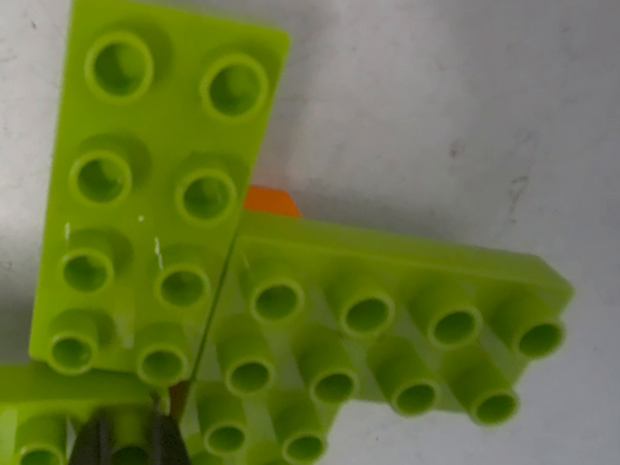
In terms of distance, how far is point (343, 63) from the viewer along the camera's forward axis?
0.329 feet

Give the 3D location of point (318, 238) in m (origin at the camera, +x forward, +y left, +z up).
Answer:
(0.093, 0.000, -0.001)

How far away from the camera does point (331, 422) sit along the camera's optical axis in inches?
4.41

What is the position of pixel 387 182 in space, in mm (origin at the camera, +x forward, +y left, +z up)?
(116, -14, 10)

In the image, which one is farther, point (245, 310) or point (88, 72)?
point (245, 310)

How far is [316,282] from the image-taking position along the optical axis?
0.094 meters

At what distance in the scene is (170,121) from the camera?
71 mm

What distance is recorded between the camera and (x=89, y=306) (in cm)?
8.1

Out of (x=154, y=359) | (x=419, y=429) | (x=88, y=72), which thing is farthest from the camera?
(x=419, y=429)

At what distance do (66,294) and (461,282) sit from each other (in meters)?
0.068

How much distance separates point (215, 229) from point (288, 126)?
30 mm

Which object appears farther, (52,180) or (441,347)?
(441,347)

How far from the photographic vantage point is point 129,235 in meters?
0.077

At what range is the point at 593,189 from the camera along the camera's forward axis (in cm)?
13.3

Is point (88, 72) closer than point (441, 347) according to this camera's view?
Yes

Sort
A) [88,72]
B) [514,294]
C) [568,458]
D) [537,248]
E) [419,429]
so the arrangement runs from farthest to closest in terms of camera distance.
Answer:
[568,458] → [419,429] → [537,248] → [514,294] → [88,72]

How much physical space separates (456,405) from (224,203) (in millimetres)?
68

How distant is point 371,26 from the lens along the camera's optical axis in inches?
3.87

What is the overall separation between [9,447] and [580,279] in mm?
129

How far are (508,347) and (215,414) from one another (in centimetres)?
5.4

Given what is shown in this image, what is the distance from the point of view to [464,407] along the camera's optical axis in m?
0.117

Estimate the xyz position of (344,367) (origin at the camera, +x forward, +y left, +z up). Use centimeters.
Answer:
(10.0, -0.4, -2.2)
